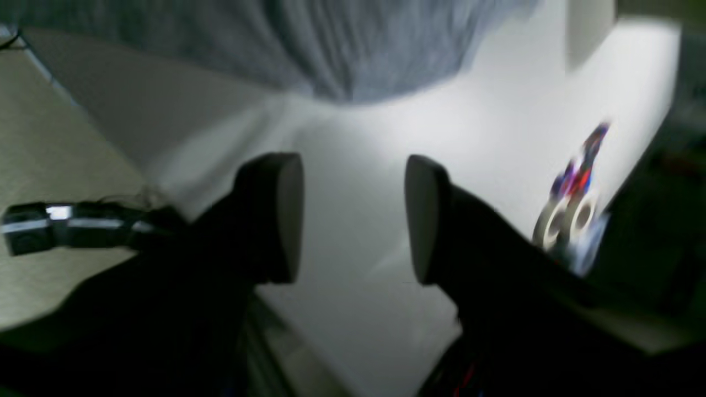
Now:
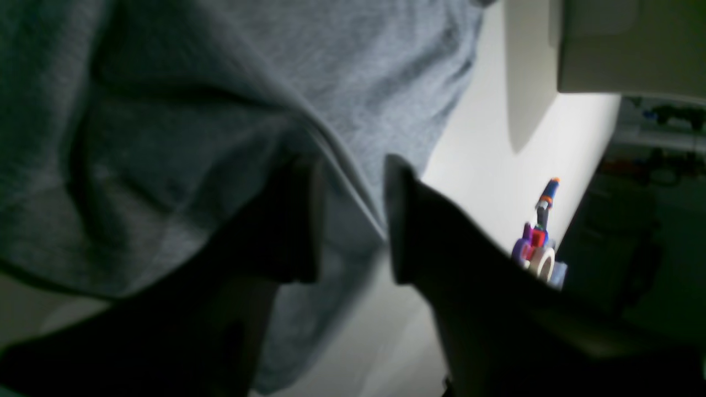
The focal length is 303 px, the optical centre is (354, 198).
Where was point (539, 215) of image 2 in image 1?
[586, 155]
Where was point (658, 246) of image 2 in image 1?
out of view
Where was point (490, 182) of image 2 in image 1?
[541, 91]
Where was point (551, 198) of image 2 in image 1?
[601, 142]
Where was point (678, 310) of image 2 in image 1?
out of view
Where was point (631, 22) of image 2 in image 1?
out of view
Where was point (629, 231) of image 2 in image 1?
[688, 237]
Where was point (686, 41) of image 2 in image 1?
out of view
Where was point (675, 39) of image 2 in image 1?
out of view
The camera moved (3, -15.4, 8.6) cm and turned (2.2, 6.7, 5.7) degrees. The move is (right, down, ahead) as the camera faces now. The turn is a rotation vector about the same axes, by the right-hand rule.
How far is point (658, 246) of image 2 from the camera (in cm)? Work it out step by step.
Match in image 1: out of view, so can't triangulate
Depth ~ 291.9 cm
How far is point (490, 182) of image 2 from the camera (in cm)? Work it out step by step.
Match in image 1: (541, 91)
Lens distortion: small
Corrected for the turn = (541, 91) rotated by (-2.2, -6.7, -5.7) degrees = (483, 95)
Disparity in y = 95 - 182 = -87 px
Pixels from centre = 95 - 198 = -103 px
Depth = (focal length * move down - pixels from centre * move ahead) / disparity = (303 * (-15.4) - (-103) * 8.6) / (-87) = (-4666.2 - (-885.8)) / (-87) = -3780.4 / (-87) = 43.5 cm
